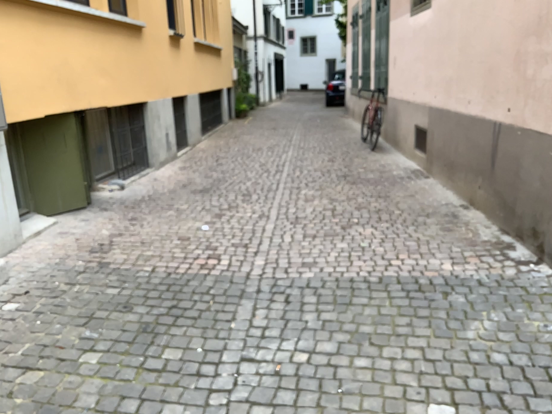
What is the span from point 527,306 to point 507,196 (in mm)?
1360

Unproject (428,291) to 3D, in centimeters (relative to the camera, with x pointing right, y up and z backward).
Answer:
(102, -56, -322)

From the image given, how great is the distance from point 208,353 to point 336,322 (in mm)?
792

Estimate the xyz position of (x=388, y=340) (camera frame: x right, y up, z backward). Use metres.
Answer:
(0.62, -0.74, -2.67)

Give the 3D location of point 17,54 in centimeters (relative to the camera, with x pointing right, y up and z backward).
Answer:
(-221, 130, -410)

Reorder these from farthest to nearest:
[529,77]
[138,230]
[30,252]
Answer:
[138,230] → [30,252] → [529,77]

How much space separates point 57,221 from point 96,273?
61.5 inches

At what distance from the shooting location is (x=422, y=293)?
3.19 meters

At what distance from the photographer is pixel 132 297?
3240mm

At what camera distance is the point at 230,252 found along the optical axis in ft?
13.4

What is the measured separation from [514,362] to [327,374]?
92cm

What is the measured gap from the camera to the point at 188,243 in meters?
4.29

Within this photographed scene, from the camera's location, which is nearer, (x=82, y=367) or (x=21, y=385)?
(x=21, y=385)

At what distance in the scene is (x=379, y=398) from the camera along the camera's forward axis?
220cm

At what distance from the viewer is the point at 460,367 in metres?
2.39

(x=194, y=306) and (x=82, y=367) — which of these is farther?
(x=194, y=306)

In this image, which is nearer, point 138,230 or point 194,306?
point 194,306

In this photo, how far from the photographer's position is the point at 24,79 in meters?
4.18

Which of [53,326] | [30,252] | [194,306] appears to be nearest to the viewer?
[53,326]

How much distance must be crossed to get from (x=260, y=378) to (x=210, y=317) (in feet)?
2.33

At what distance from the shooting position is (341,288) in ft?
11.0

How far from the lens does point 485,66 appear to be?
14.8ft

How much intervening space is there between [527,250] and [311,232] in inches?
70.1
